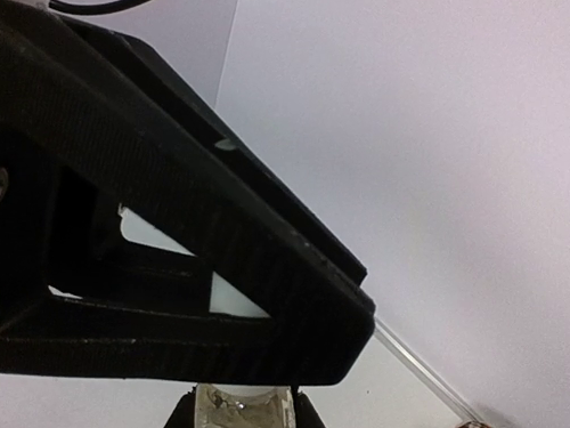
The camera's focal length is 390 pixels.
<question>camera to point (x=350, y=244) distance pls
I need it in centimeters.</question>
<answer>approx. 73.4cm</answer>
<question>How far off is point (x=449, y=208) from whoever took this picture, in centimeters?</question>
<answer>approx. 57.9cm</answer>
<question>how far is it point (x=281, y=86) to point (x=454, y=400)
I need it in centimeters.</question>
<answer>approx. 67.9cm</answer>
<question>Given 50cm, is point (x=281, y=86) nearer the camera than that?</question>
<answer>nope</answer>
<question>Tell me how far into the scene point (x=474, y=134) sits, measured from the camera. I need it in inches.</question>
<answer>approx. 20.3in</answer>
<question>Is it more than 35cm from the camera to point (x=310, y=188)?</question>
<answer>yep</answer>
